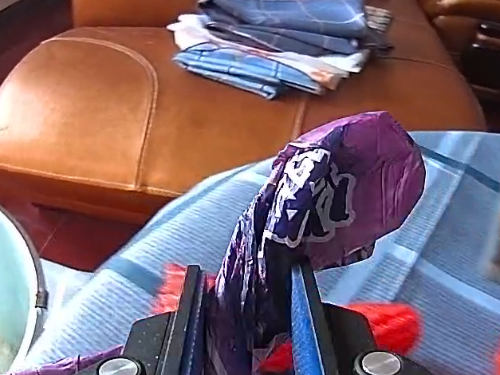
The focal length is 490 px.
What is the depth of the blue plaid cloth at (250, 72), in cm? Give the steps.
Actual span ≈ 25.6 cm
Endpoints: (184, 49), (311, 93)
Span in pixels = √((311 - 184)² + (93 - 49)²) = 134 px
Distance from the camera = focal length × actual span / span in pixels = 490 × 25.6 / 134 = 93.6 cm
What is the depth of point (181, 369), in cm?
8.0
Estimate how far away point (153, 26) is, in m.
1.126
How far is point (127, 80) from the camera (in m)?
0.909
